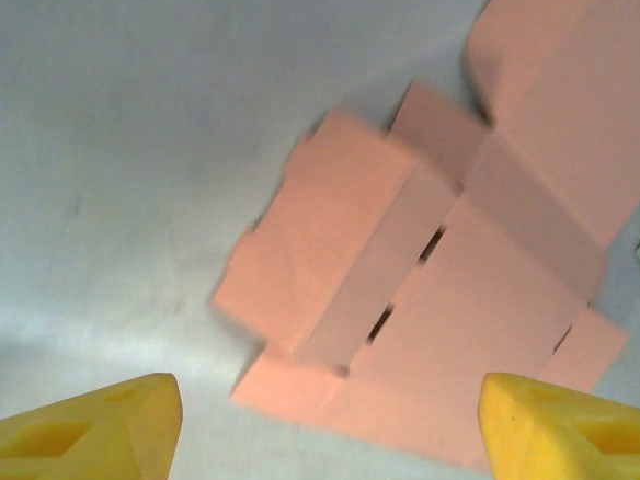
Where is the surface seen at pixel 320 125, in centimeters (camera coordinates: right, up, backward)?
(0.0, 4.9, -18.3)

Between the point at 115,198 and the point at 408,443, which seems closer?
the point at 115,198

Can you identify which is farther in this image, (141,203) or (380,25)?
(380,25)

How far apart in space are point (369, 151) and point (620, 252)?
9.99 inches

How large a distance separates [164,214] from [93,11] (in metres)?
0.071

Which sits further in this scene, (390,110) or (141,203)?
(390,110)

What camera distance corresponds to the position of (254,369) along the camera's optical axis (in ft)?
0.652

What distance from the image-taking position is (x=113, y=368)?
17.0 cm

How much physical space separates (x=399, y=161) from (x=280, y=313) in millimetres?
82

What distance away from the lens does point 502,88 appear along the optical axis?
0.223 metres

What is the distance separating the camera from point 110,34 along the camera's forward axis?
0.141 metres

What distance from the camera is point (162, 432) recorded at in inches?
3.37

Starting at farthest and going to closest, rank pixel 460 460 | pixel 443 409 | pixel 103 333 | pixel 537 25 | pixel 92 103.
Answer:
pixel 460 460 > pixel 443 409 > pixel 537 25 > pixel 103 333 > pixel 92 103

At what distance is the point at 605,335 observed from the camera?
30.8cm

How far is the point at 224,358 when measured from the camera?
0.191 m

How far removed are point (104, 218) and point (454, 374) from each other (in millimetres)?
198

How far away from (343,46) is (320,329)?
0.120 metres

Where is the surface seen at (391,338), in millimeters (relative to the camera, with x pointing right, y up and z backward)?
(36, -49, -214)

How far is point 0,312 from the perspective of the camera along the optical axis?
0.485ft

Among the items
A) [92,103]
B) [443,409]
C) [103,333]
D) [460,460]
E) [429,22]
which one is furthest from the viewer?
[460,460]

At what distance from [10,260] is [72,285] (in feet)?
0.068

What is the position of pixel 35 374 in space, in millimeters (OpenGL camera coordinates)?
(-104, -49, -158)

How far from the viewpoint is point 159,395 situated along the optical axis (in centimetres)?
8.3
